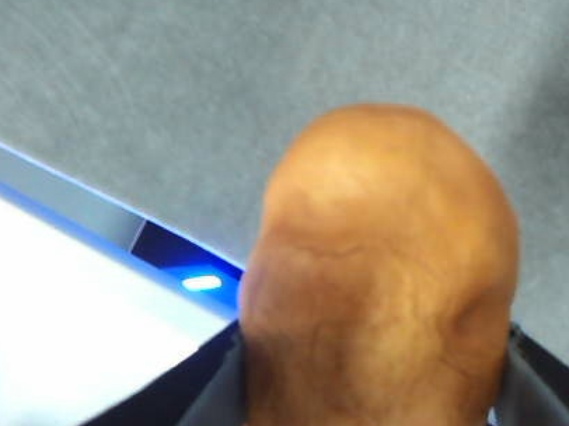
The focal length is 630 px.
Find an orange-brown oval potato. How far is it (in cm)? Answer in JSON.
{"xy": [379, 282], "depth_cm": 10.2}
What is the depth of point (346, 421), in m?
0.10
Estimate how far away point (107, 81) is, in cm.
31.9
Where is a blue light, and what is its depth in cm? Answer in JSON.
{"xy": [205, 285], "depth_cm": 32.1}
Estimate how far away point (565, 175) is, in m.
0.30
